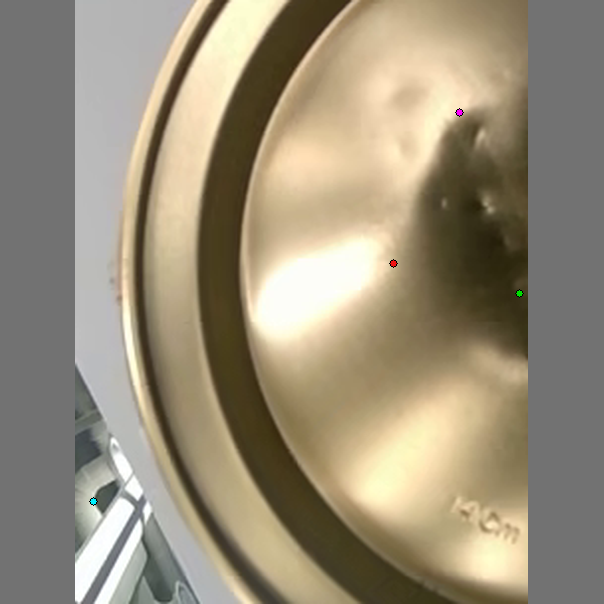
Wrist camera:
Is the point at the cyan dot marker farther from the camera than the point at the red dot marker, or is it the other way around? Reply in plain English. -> That's the point at the cyan dot marker.
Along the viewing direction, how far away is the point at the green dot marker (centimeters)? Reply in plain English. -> Looks like 14.8 cm.
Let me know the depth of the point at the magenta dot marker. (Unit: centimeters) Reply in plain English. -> Maybe 14.9 cm.
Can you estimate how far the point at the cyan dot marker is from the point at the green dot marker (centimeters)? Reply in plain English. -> Looks like 365.3 cm.
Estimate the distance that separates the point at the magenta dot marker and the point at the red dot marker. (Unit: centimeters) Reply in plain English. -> Somewhere around 3.3 cm.
